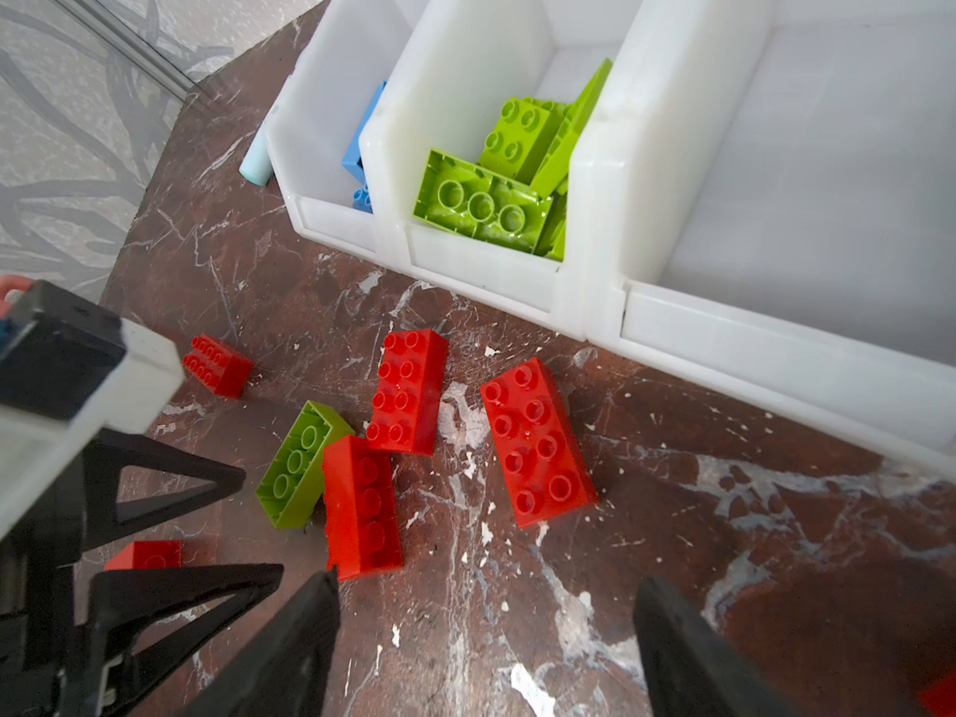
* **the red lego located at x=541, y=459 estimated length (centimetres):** 6
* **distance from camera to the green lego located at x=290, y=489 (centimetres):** 24
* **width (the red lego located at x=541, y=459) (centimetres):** 3
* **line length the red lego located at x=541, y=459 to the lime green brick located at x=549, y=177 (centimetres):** 11
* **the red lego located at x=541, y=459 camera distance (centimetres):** 17
